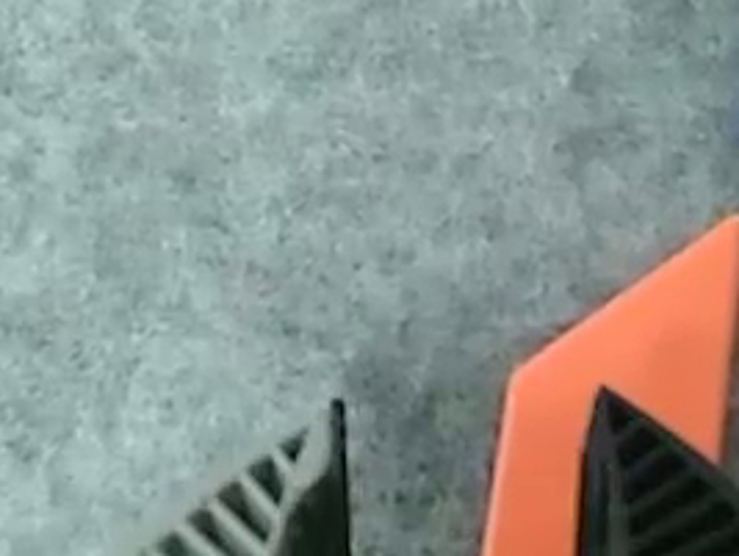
(1) quick q: the orange parallelogram at 546,507 farther from cam than pixel 117,92? Return a boolean.
Solution: False
(2) Work out how far pixel 181,253 is from pixel 463,549. Answer in a sentence.
Solution: It's about 2 inches.
(3) I need the actual distance from the orange parallelogram at 546,507 to pixel 671,178, not the on-screen one. Tell me briefly.
Solution: Looks like 2 inches.
(4) What's the z-distance of pixel 563,211 from the camera? Answer in a sentence.
Solution: The depth is 6 inches.
(5) Estimate how far from the lens pixel 604,109 is. Tell me briefly.
Solution: About 6 inches.
